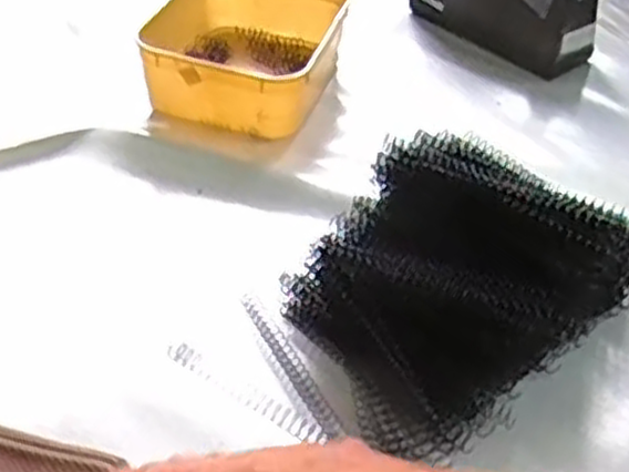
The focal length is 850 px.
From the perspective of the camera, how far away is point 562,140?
793 mm

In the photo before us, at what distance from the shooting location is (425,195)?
54.5 cm

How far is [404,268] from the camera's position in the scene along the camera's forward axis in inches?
20.80

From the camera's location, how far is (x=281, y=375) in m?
0.540

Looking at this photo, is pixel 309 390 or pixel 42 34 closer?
pixel 309 390

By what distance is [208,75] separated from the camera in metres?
0.725

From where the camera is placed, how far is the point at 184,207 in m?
0.670

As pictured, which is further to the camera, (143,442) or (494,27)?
(494,27)

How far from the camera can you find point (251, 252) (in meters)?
0.624

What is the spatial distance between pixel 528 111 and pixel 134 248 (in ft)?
1.372

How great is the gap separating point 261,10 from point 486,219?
1.492 feet

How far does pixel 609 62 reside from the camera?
0.892 metres

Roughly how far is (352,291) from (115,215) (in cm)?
22.8

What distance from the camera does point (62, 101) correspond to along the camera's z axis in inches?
30.70

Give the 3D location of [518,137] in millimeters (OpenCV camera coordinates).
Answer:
(197, -94, 812)

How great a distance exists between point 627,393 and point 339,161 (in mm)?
307

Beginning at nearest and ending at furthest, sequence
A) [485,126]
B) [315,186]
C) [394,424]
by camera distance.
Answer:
[394,424], [315,186], [485,126]

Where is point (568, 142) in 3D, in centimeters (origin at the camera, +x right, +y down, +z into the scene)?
(23.9, -8.8, 79.0)

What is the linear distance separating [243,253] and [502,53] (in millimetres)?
437

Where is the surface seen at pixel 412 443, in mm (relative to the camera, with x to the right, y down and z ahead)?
(56, 119, 491)

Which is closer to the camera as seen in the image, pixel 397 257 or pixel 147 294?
pixel 397 257

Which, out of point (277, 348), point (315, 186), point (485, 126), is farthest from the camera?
point (485, 126)

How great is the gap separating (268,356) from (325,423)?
6.6 cm
